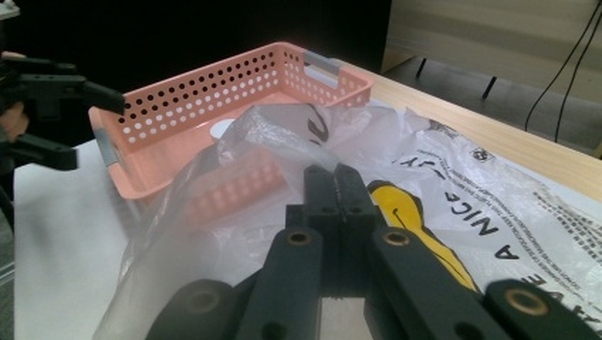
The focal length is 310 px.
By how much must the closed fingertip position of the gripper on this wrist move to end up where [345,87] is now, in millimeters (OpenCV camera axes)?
(50, -115, 292)

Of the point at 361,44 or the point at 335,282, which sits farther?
the point at 361,44

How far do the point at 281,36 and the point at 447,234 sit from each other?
0.93m

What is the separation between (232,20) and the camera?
90.3cm

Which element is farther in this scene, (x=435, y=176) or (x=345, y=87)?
(x=345, y=87)

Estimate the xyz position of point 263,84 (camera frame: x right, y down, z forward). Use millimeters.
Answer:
(-61, -142, 511)

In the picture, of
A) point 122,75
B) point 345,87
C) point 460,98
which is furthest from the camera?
point 460,98

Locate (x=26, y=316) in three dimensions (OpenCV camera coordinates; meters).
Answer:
(-0.243, 0.131, 0.273)

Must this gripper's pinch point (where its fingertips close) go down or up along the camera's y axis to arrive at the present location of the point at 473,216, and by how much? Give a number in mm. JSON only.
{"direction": "down", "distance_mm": 36}

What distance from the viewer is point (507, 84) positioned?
5.784 ft

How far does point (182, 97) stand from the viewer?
0.44 meters

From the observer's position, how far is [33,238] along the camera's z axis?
1.111 ft

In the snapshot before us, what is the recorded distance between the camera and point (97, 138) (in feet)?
1.07

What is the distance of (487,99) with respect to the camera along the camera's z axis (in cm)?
169.0

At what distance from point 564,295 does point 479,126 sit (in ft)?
0.83

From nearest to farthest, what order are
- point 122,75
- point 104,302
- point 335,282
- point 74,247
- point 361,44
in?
1. point 335,282
2. point 104,302
3. point 74,247
4. point 122,75
5. point 361,44

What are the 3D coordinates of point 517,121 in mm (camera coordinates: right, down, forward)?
(1079, -242, 1524)

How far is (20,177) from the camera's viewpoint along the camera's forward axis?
1.374 ft

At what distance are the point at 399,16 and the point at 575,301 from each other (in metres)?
1.65

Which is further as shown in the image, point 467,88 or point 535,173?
point 467,88

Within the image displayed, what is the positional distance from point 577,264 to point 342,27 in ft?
3.77

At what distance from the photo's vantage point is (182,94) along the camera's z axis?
0.44m

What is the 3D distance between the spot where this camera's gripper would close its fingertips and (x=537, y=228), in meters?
0.24

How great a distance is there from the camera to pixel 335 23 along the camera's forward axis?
3.813 ft

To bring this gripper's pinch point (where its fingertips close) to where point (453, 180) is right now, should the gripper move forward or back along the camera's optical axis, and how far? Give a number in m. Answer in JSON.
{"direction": "forward", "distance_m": 0.186}

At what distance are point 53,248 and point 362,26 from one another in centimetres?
126.5

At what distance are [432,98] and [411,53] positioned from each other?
4.320 ft
